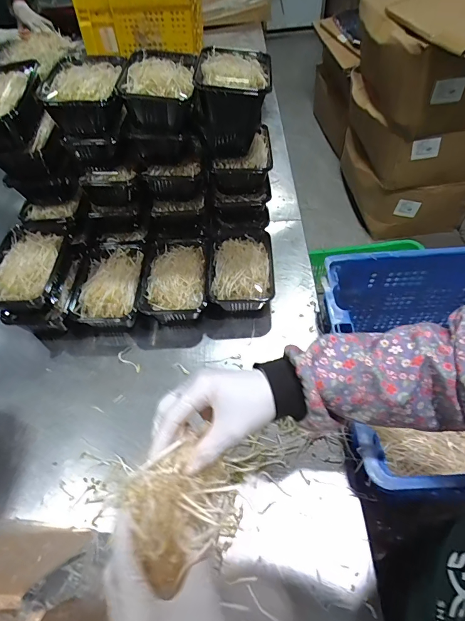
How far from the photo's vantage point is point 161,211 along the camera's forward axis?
2.342 ft

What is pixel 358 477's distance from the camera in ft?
1.729

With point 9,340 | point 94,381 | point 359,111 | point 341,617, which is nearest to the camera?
point 341,617

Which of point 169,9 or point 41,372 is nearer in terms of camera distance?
point 41,372

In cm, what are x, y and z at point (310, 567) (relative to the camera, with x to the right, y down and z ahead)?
(10.0, 32.9, 47.0)

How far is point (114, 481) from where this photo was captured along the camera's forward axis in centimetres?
53.9

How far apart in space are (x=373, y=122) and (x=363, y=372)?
150.0 centimetres

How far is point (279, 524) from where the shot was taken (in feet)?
1.645

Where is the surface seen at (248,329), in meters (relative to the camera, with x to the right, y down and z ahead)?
(0.030, 0.036, 0.683)

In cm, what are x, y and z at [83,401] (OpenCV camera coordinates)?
(-25.3, 15.4, 62.3)

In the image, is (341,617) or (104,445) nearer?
(341,617)

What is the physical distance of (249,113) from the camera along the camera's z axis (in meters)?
0.589

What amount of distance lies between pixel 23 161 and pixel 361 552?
79.6 centimetres

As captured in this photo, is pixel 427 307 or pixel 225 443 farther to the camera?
pixel 427 307

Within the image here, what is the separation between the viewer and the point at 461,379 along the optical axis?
0.331 metres

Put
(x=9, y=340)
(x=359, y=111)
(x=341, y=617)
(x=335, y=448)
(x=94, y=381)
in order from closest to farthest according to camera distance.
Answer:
(x=341, y=617), (x=335, y=448), (x=94, y=381), (x=9, y=340), (x=359, y=111)

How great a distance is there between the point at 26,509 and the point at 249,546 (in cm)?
32.3

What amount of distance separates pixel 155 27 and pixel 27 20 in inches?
34.45

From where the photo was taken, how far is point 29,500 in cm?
53.6

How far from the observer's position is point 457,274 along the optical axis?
714 mm

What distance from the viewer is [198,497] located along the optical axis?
335 mm

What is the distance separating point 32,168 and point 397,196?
61.82 inches

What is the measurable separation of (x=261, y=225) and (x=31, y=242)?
0.440 meters
